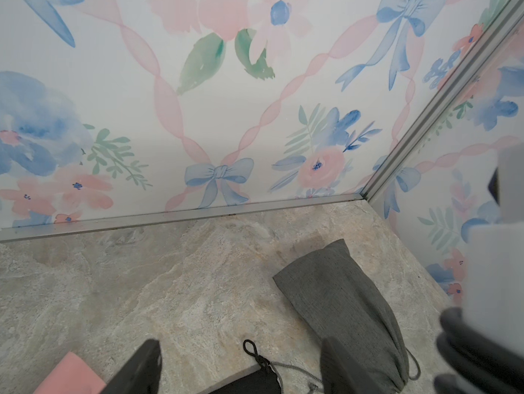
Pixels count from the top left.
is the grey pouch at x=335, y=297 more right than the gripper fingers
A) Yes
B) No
A) Yes

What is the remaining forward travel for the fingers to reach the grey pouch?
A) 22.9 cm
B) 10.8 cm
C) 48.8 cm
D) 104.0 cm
A) 22.9 cm

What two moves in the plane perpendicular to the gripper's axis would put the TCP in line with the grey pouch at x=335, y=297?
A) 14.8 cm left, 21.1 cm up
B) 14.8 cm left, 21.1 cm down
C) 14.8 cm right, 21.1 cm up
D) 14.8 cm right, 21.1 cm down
D) 14.8 cm right, 21.1 cm down

